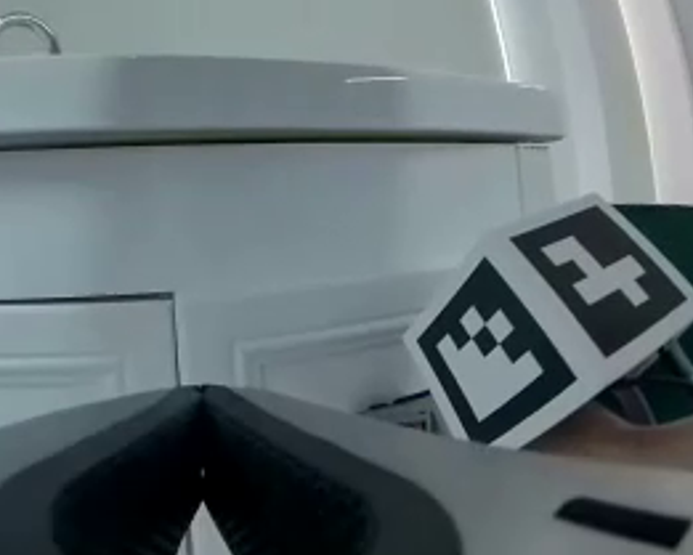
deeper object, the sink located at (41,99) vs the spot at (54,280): The spot at (54,280)
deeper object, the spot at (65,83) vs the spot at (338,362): The spot at (338,362)
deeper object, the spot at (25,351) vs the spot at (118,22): The spot at (118,22)
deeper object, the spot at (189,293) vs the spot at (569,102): The spot at (569,102)
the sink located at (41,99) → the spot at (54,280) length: 11 cm
